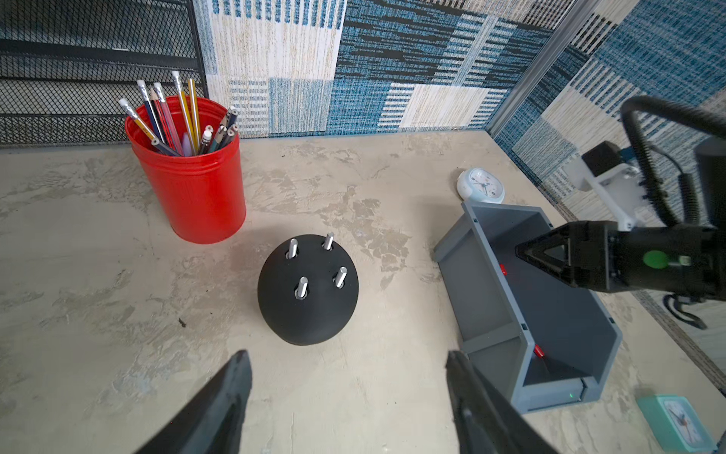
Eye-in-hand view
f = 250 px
Measured against the bare screw located at <341, 273> and the tall red cylindrical cup, the gripper tips sit closer to the bare screw.
The approach depth from the fingertips to the grey bin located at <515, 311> is about 14.7 cm.
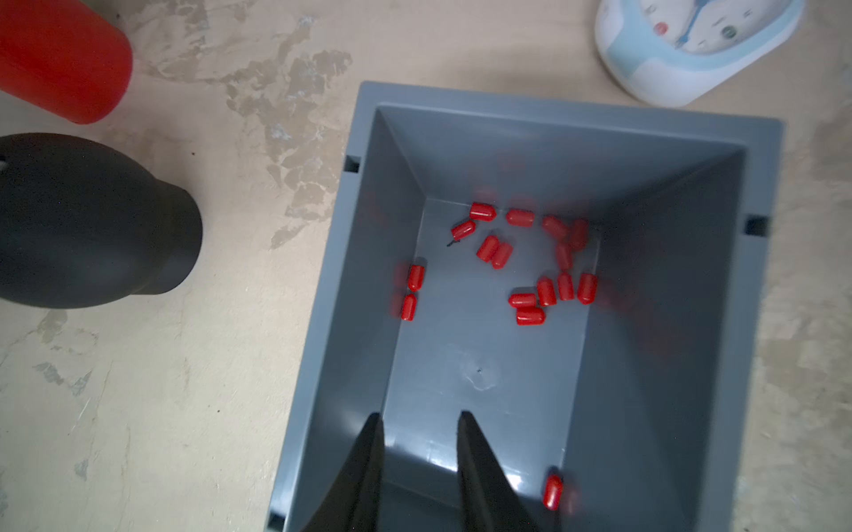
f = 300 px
Measured against the grey bin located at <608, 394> and the red cup located at <66, 58>, the gripper tips sit closer to the grey bin.
